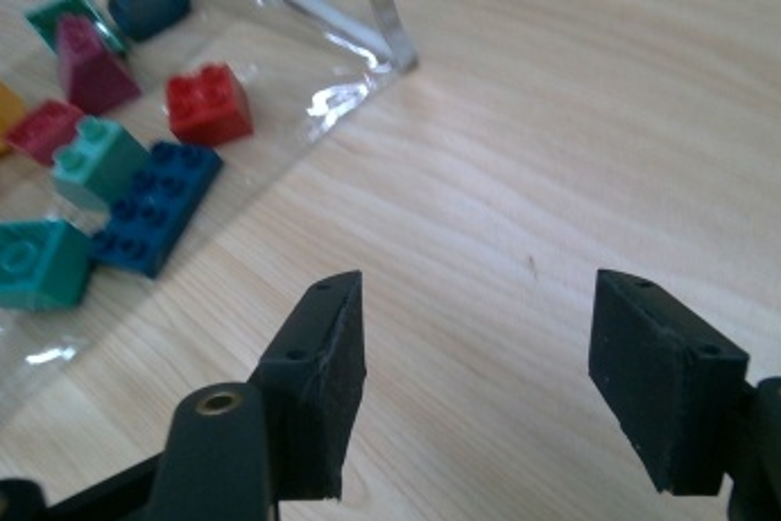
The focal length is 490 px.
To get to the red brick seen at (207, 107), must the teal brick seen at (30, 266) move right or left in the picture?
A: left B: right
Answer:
B
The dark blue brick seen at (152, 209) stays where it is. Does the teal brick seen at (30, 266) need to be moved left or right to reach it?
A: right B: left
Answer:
A
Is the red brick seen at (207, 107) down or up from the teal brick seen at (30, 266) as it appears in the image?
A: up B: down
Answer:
A
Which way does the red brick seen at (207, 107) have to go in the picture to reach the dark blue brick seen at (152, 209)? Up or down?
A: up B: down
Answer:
B
